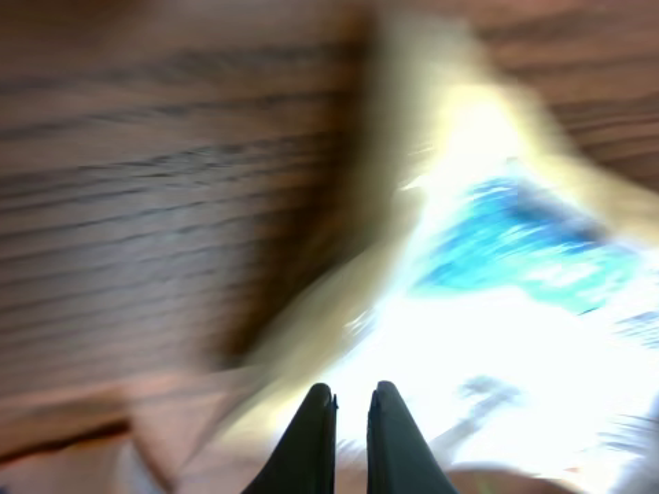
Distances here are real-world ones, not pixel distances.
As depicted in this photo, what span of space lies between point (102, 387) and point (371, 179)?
0.342 ft

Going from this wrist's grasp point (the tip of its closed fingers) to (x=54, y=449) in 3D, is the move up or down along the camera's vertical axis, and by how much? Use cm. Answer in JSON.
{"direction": "down", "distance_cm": 3.4}

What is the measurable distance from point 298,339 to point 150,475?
3.59 inches

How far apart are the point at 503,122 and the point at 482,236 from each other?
32mm

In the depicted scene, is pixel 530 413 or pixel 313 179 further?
pixel 530 413

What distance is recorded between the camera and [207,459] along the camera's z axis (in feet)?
0.61

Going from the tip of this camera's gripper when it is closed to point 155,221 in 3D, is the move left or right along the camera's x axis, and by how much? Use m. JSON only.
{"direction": "left", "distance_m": 0.044}

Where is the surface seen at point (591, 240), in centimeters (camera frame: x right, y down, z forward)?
(8.1, -0.2, 13.5)

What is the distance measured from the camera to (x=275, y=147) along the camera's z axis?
105mm

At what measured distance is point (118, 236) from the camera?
0.11 metres

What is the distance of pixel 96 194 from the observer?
10.0 cm

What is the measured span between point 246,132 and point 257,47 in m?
0.02

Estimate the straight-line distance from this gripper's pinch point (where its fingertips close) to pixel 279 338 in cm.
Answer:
5.7

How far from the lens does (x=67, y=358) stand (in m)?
0.13

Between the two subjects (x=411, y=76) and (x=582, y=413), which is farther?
(x=582, y=413)

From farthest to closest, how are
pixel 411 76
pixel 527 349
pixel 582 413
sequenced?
pixel 582 413
pixel 527 349
pixel 411 76

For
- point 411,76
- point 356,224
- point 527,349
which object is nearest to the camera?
point 411,76

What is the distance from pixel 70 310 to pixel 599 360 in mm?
180

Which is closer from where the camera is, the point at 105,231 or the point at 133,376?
the point at 105,231

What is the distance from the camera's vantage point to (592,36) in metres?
0.11

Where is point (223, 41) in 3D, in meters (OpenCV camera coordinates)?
(-0.021, -0.040, 0.087)

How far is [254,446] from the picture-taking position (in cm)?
19.2

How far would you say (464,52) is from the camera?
4.11 inches

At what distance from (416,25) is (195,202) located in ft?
0.21

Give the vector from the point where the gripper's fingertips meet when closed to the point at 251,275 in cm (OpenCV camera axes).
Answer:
(-2.4, -2.6, 3.4)

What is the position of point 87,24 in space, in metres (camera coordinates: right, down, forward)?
(-0.043, -0.039, 0.079)

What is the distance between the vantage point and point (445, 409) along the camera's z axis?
0.16 m
